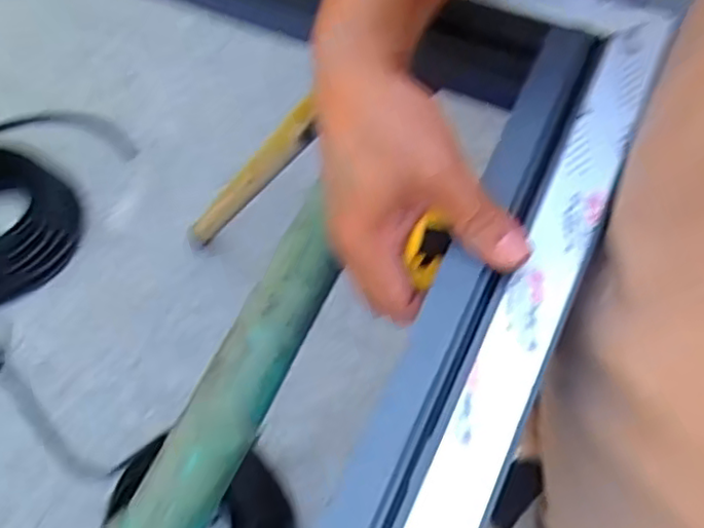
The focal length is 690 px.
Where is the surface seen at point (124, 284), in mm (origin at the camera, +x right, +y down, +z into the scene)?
(-561, 49, 1651)

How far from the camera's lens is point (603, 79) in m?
0.44

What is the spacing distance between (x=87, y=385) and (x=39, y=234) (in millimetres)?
410

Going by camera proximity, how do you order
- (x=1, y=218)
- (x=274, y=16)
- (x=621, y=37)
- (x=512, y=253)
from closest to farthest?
(x=512, y=253), (x=621, y=37), (x=274, y=16), (x=1, y=218)

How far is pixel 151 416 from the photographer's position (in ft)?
5.06

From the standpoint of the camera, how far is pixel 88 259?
167.2 cm

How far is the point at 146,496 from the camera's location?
0.41 meters

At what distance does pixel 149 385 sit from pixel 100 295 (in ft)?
0.87

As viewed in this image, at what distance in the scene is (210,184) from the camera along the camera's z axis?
1.85 meters

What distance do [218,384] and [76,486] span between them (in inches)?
47.37

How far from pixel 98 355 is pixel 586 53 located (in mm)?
1426

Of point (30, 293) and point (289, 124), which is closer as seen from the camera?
point (289, 124)

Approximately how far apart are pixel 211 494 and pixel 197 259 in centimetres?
130.2

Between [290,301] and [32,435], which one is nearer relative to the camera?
[290,301]

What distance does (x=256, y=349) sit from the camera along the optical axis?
0.46 meters

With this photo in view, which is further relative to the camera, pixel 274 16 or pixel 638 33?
pixel 274 16

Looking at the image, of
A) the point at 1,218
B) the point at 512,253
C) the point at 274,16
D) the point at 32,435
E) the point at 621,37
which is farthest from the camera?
the point at 1,218

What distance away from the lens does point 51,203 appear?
1.70 m

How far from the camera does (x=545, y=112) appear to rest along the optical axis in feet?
1.40

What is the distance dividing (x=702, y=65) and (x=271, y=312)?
28.7cm

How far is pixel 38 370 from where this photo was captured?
1.56 metres

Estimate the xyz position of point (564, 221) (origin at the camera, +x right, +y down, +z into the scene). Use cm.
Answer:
(11.8, -2.4, 39.3)

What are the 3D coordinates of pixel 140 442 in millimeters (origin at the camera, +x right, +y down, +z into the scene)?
(-477, 401, 1509)
